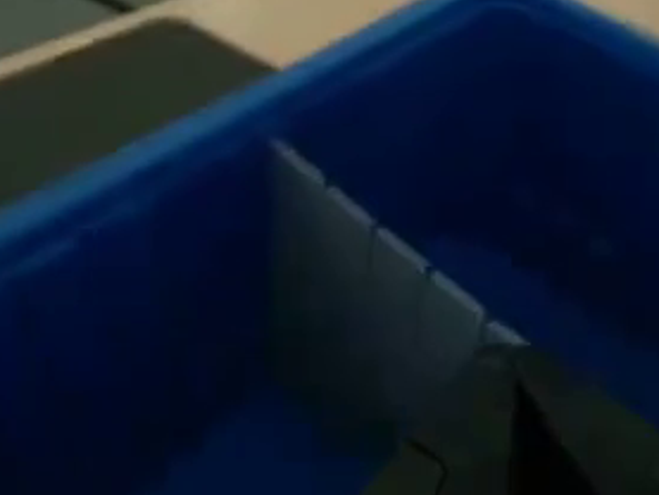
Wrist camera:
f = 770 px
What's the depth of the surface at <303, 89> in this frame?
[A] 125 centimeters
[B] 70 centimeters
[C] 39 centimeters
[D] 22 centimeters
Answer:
C
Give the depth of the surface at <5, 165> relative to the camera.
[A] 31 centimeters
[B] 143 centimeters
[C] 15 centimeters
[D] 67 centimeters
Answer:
D
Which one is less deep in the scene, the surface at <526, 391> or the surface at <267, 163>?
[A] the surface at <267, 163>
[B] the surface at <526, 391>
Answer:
B
